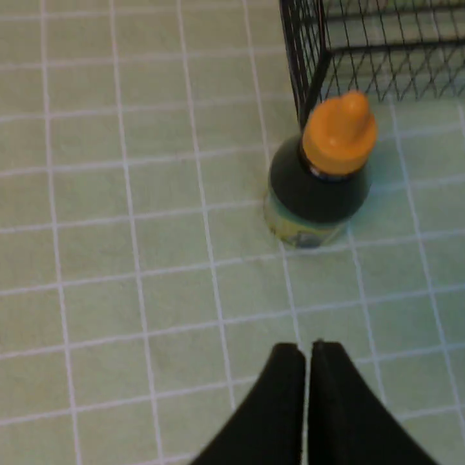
The cap near column 340, row 130 has a width of 1.3 inches.
Depth-wise, of the cap near column 340, row 130 and the rack near column 403, row 49, the nearer is the cap.
